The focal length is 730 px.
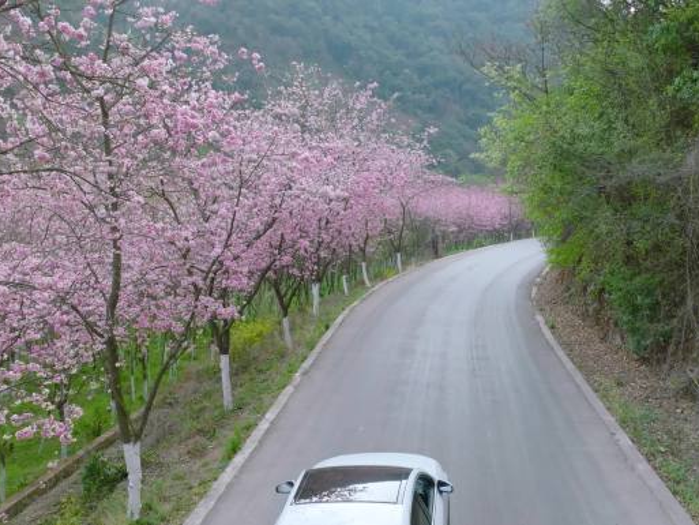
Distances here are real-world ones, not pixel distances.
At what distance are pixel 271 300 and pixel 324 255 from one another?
6230 mm

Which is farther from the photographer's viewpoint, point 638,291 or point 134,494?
point 638,291

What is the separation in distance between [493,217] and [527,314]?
36056 millimetres

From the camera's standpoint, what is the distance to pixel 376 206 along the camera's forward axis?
1218 inches

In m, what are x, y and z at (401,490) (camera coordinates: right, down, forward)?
(0.47, 2.05, 6.55)

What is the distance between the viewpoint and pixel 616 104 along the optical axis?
15.8m

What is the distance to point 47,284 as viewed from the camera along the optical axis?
10016 mm

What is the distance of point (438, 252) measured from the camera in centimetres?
4714

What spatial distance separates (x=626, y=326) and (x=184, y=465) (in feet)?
33.5

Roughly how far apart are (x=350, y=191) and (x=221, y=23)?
51.0 m

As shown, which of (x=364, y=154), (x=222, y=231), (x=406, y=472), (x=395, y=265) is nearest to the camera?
(x=406, y=472)

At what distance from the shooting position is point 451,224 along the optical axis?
5248 cm

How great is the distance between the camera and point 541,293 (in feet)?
92.2

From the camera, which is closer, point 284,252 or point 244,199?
point 244,199

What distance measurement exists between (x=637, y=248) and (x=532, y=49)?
13.2 metres

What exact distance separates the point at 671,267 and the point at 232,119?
9641 millimetres

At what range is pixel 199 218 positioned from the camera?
1369 centimetres

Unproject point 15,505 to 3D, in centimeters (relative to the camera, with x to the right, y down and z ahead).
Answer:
(-709, 516, 1596)

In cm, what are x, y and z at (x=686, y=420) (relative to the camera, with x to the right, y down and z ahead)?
(599, 282, 1261)

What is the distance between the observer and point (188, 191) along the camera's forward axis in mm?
12151

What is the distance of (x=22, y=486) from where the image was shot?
672 inches

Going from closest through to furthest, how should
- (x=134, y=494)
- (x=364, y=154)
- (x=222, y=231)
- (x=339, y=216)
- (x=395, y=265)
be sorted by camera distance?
1. (x=134, y=494)
2. (x=222, y=231)
3. (x=339, y=216)
4. (x=364, y=154)
5. (x=395, y=265)
